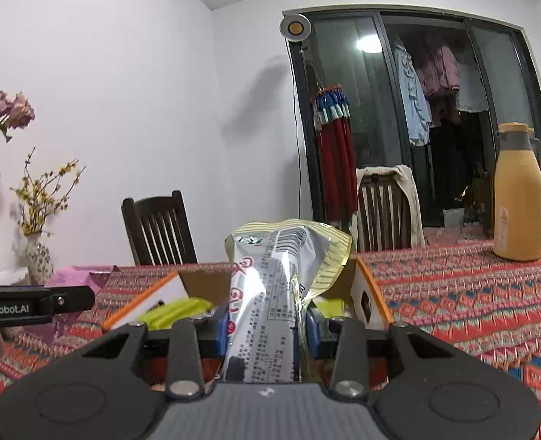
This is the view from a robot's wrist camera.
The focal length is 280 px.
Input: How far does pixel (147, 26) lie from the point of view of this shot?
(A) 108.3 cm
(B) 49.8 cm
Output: A
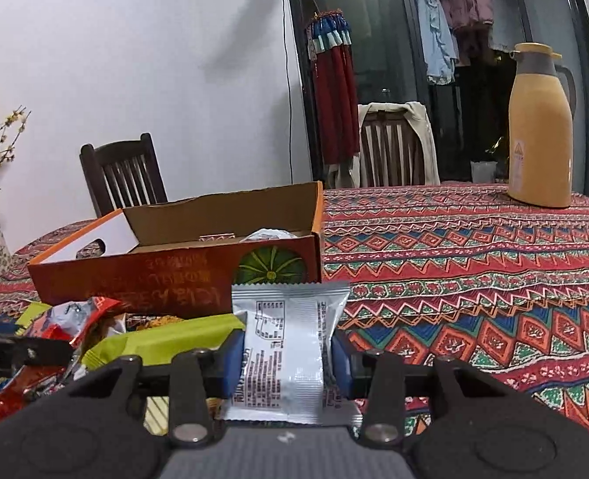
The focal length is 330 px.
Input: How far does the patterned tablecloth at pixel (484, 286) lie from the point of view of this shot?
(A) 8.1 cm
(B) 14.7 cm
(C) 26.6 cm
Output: C
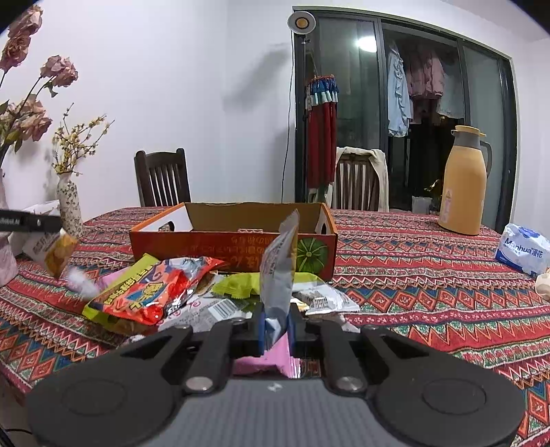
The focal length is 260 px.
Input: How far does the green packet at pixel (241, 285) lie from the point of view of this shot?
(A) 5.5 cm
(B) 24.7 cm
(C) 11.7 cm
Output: B
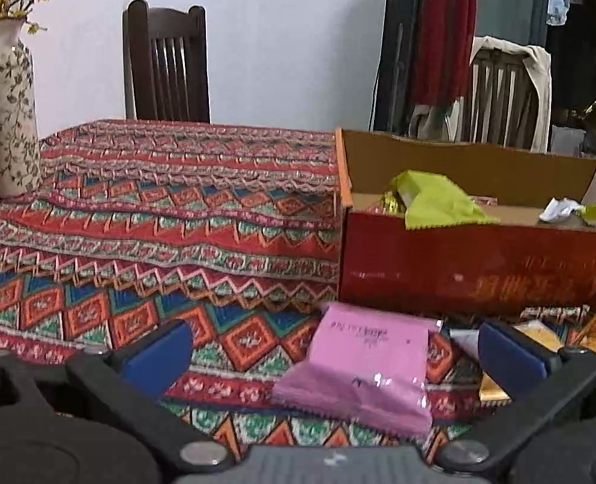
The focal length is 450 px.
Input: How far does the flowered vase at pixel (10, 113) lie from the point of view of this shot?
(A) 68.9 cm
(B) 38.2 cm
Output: B
